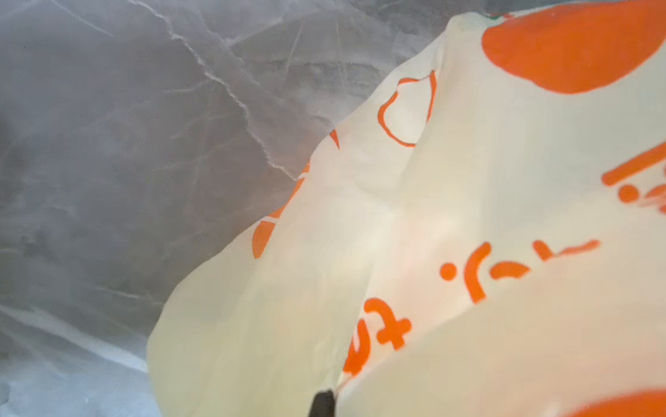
Q1. For this image, determine the depth of pixel x=6, y=192.
(1) 3.0 in (2) 5.3 in
A1. (2) 5.3 in

Q2. Estimate how far from the lens pixel x=180, y=86 is.
(1) 16.9 in (2) 6.2 in (3) 10.2 in
A2. (2) 6.2 in

Q3. distance pixel x=180, y=86 and pixel x=6, y=192
(1) 5.9 in (2) 2.7 in (3) 1.2 in
A3. (2) 2.7 in

